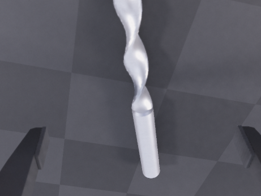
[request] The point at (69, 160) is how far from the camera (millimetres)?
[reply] 184 millimetres
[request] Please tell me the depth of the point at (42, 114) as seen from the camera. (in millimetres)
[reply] 158 millimetres
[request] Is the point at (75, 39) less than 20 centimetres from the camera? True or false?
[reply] true
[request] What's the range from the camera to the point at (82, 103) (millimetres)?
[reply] 154 millimetres
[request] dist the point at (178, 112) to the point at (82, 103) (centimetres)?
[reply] 5 centimetres
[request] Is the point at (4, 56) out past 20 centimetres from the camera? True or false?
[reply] false
